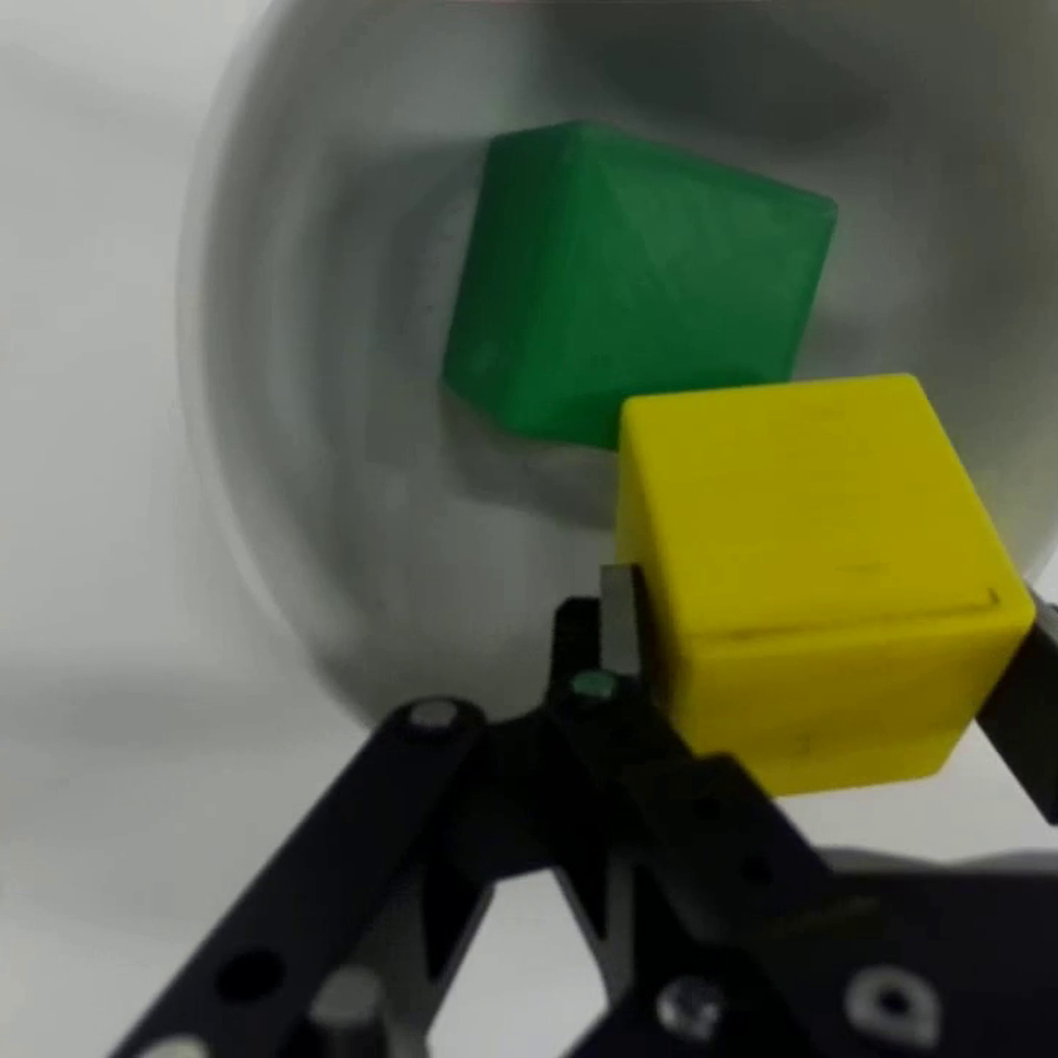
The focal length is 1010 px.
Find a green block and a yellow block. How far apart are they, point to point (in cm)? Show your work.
Green block: pixel (651, 287), depth ≈ 16.4 cm
Yellow block: pixel (813, 501), depth ≈ 15.2 cm
Offset in the image plane ≈ 4.3 cm
Depth offset = 16.4 - 15.2 = 1.2 cm
Distance = sqrt(offset in the image plane^2 + depth offset^2) = sqrt(4.3^2 + 1.2^2) = 4.5 cm
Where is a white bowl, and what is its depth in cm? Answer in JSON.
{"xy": [313, 516], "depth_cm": 17.4}
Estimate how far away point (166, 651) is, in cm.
21.1
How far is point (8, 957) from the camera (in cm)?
21.7
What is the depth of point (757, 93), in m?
0.198
